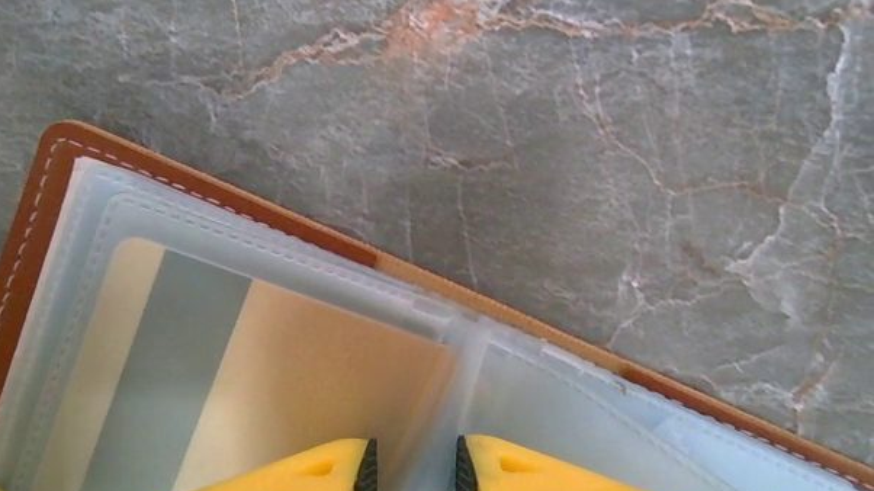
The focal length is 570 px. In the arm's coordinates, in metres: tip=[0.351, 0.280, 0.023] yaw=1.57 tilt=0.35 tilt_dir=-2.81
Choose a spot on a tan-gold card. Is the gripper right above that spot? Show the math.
Tan-gold card: pixel (308, 382)
Spot straight below the gripper: (417, 461)
Offset right in the picture ≈ -0.017 m
Offset up in the picture ≈ 0.014 m
Picture right, in the arm's axes = (cos(yaw), sin(yaw)) = (cos(1.57), sin(1.57)) = (0.001, 1.000)
Picture up, in the arm's axes = (-sin(yaw), cos(yaw)) = (-1.000, 0.001)
Move = offset right · picture right + offset up · picture up = -0.017 · (0.001, 1.000) + 0.014 · (-1.000, 0.001) = (-0.014, -0.017) m
Target = tip + move = (0.351, 0.280) + (-0.014, -0.017) = (0.337, 0.263) m
Length of the move = √((-0.014)² + (-0.017)²) = 0.022 m
Lined up (within 0.02 m)? 0.022 ≥ 0.02, so no
